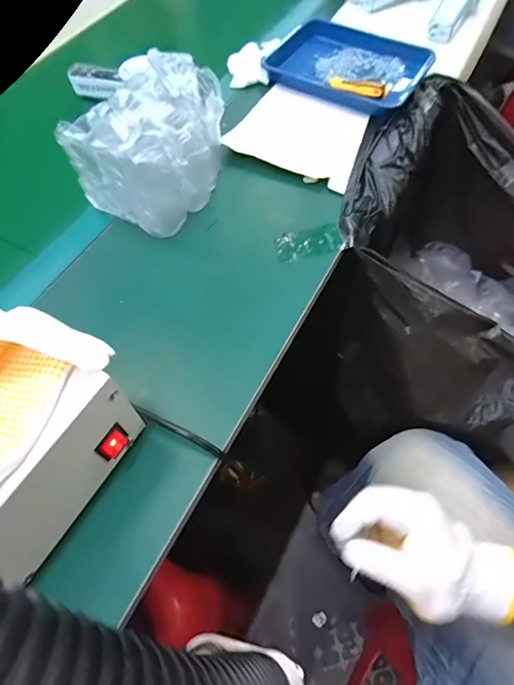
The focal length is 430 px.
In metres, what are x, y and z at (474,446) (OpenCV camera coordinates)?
(0.292, 0.140, 0.571)

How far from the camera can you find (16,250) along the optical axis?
19.65 inches

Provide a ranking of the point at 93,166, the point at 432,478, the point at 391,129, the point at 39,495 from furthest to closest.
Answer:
the point at 391,129 > the point at 432,478 > the point at 93,166 > the point at 39,495

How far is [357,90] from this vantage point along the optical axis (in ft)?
1.926

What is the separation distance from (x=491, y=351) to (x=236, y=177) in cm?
38.0

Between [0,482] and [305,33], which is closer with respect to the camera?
[0,482]

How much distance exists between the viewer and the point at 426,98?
56.6 cm

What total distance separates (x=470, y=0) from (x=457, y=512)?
0.787 m

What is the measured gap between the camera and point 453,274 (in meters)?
0.885

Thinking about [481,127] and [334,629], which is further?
[334,629]

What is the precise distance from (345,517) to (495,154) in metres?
0.561

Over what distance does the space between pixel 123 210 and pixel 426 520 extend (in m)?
0.439

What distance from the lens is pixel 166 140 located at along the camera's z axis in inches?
15.88

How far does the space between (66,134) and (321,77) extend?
404 mm

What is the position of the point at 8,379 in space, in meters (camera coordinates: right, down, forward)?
(-0.161, 0.024, 0.276)

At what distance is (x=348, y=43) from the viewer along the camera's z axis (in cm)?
66.1

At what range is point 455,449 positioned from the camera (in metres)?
0.527

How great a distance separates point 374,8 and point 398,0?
5.4 cm

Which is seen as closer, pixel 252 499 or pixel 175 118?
pixel 175 118

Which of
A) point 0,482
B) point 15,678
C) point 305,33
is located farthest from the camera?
point 305,33

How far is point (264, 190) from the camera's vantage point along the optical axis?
514 millimetres

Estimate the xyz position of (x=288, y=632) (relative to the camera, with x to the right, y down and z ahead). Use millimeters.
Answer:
(69, 622, 915)

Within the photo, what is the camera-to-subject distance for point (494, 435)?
55.8cm
